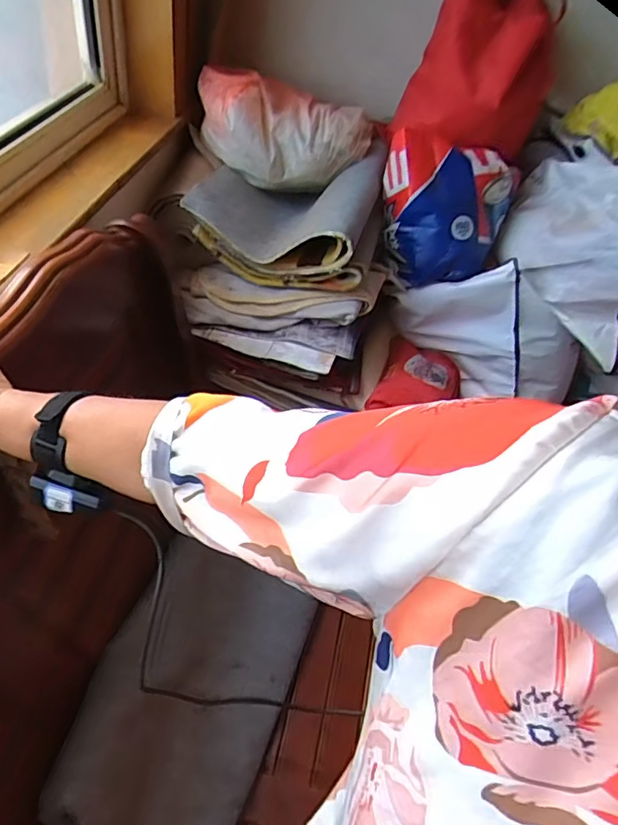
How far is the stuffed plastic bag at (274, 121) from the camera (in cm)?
104.5
